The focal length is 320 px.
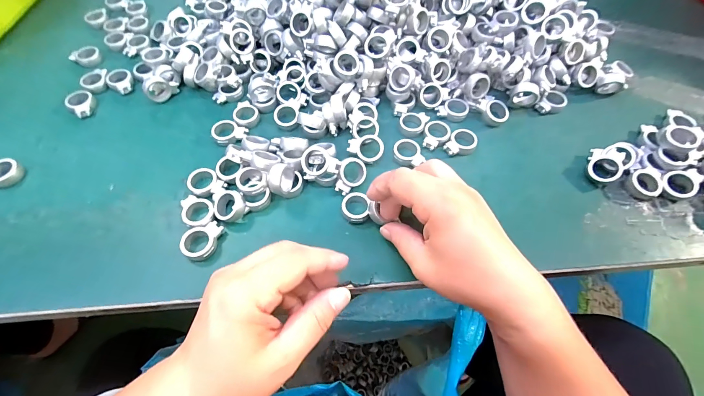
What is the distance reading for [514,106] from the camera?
0.342m

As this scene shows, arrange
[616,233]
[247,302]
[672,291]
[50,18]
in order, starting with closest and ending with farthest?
[247,302], [616,233], [50,18], [672,291]

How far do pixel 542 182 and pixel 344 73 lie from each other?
0.707 ft

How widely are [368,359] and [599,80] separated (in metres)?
0.730

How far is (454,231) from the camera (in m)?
0.190

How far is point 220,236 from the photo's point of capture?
0.265m

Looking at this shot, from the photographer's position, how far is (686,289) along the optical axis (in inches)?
36.81

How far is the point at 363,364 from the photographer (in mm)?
787

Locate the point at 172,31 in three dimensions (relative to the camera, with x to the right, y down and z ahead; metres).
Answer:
(-0.220, -0.204, 0.389)

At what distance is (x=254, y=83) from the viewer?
0.318 meters

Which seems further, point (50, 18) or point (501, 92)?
point (50, 18)

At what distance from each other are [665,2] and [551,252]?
0.473 meters

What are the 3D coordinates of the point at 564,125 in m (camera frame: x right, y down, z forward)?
(0.224, -0.077, 0.336)

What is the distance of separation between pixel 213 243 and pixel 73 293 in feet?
0.344

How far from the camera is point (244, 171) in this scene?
276 mm

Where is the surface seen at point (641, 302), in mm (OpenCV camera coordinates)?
(436, 157, 480)

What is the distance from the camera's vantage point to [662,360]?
0.309 m

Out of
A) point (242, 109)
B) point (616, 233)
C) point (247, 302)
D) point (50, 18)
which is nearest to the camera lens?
point (247, 302)

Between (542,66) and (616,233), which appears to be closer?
(616,233)

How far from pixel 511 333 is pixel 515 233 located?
10.5cm

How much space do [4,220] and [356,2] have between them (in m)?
0.379

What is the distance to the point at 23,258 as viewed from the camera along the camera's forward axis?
0.816 feet

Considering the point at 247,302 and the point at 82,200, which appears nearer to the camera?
the point at 247,302
